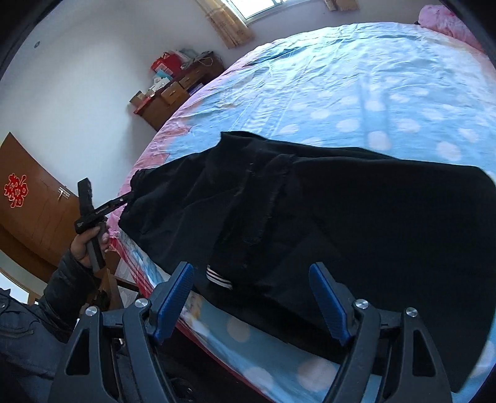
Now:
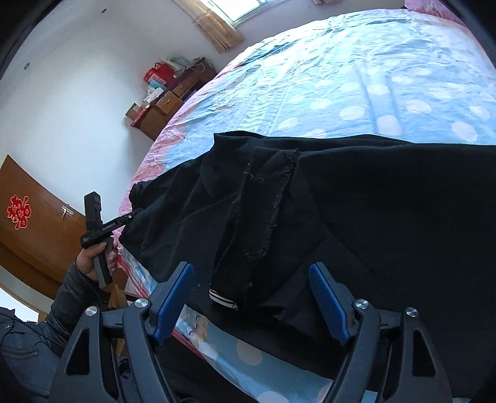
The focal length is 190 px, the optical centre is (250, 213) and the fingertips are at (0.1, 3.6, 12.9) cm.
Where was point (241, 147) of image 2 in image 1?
[245, 146]
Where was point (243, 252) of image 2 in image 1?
[241, 238]
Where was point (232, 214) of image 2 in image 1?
[234, 205]
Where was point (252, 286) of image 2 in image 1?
[246, 268]
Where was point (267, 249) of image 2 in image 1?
[261, 237]
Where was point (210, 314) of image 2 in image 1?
[205, 292]
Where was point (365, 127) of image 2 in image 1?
[358, 140]
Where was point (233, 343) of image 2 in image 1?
[224, 321]
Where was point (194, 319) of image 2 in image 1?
[189, 300]
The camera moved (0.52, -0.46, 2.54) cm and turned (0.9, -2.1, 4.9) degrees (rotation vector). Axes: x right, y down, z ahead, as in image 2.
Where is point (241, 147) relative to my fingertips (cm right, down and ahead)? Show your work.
In image 1: (245, 146)
Lens distortion: small
Corrected for the turn = (245, 146) rotated by (-0.9, 2.1, -4.9) degrees = (246, 150)
Parallax in x = 246 - 241 = 5 px, too small to triangulate
Depth by eye ≈ 22.3 cm
Right of the camera ≈ -1.1 cm
Down from the camera ≈ -8.2 cm
From the fingertips = (right, down, depth) - fingertips = (-1.1, -8.2, 22.3) - (0.1, 3.6, 12.9) = (-1.2, -11.8, 9.4) cm
Between the fingers? no
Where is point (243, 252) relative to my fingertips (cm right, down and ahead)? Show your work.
In image 1: (241, 238)
Lens distortion: small
Corrected for the turn = (241, 238) rotated by (-0.9, 2.1, -4.9) degrees = (250, 241)
Parallax in y = 241 - 252 = -11 px
Pixels from centre = 241 - 213 = 28 px
Depth = (focal length * move down - pixels from centre * move ahead) / parallax = (190 * (-0.46) - 28 * 2.54) / (-11) = (-87.4 - 71.12) / (-11) = -158.52 / (-11) = 14.4 cm
Right of the camera = (x - centre x) * depth / focal length = (243 - 250) * 14.4 / 190 = -0.5 cm
Down from the camera = (y - centre y) * depth / focal length = (252 - 213) * 14.4 / 190 = 3.0 cm
From the fingertips = (right, down, depth) - fingertips = (-0.5, 3.0, 14.4) - (0.1, 3.6, 12.9) = (-0.6, -0.6, 1.5) cm
Between the fingers? no
